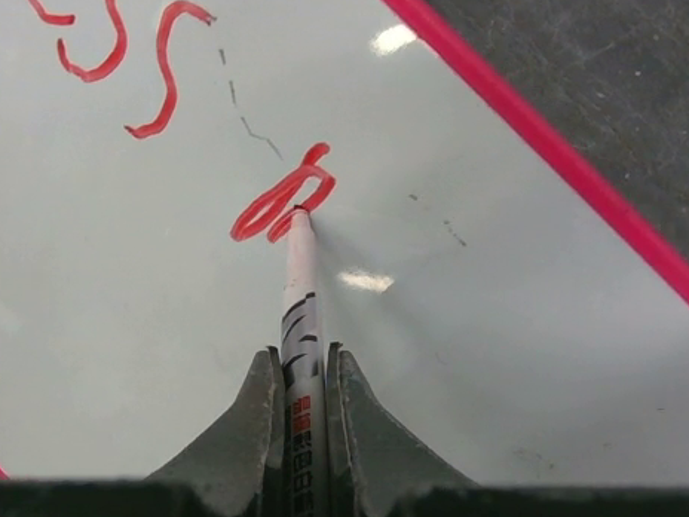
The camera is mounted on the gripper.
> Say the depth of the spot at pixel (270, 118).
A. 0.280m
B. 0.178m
B
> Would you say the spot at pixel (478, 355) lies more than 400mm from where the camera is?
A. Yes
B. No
B
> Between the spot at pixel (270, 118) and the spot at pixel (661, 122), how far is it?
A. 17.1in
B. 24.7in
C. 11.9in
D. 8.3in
C
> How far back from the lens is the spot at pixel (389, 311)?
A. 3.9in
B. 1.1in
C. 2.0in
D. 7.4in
D
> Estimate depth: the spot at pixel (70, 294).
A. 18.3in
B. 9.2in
B
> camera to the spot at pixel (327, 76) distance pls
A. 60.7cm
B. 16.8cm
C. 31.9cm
B
